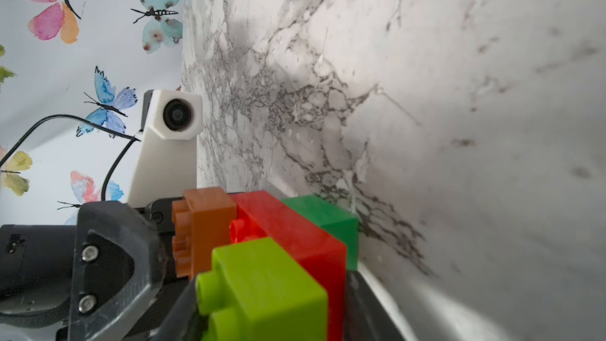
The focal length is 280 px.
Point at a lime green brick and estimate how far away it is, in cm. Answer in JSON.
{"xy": [264, 303], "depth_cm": 6.3}
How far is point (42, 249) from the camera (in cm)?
18.8
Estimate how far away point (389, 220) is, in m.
0.096
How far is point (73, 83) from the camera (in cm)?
58.9
